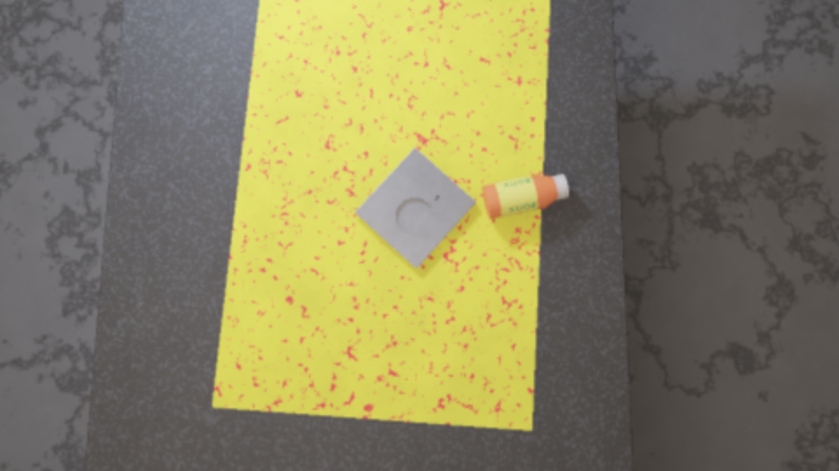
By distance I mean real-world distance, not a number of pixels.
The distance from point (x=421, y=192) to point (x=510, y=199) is 11.4 centimetres.
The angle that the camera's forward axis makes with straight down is 4°.
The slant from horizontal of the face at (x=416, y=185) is 0°.
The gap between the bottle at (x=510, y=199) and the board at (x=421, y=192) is 1.0 centimetres.
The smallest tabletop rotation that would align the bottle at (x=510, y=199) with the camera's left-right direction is 12°.
